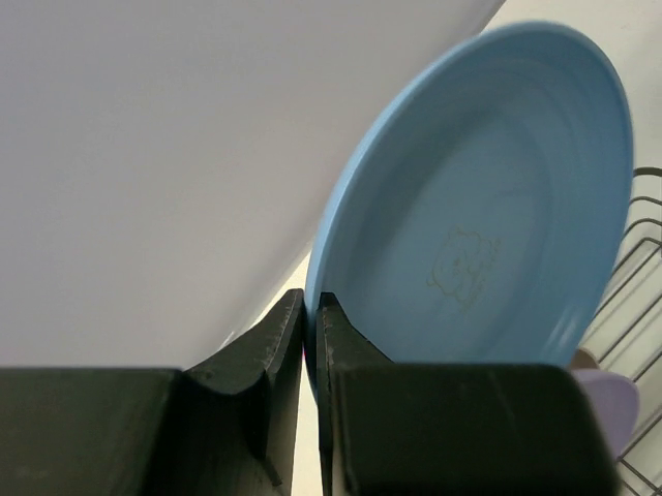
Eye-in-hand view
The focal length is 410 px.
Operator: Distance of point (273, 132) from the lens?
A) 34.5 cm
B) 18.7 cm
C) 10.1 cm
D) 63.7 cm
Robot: D)
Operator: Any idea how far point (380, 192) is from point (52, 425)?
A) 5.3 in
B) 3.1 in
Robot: A)
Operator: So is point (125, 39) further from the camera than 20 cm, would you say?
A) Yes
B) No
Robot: A)
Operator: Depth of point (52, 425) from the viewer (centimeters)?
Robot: 3.1 cm
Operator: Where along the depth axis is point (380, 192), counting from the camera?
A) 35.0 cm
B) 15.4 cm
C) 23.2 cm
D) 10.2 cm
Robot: B)
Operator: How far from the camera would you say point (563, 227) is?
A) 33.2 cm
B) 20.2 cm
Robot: B)
